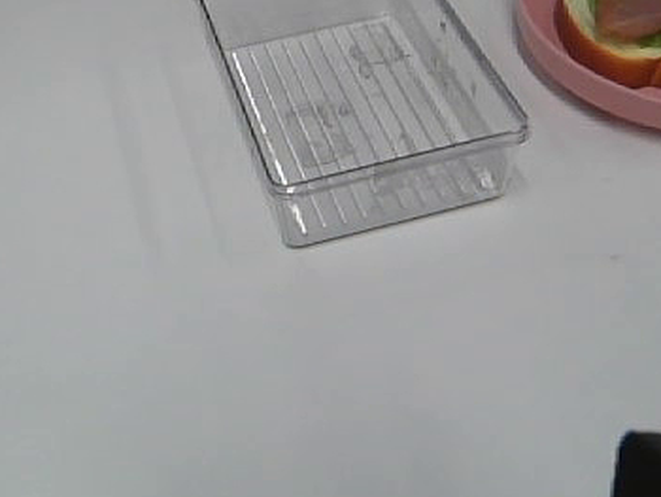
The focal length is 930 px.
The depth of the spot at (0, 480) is 15.3 inches.
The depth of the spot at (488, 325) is 17.3 inches.
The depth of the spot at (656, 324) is 17.3 inches.
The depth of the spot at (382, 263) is 18.4 inches.
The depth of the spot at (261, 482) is 15.3 inches.
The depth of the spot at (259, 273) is 18.2 inches.
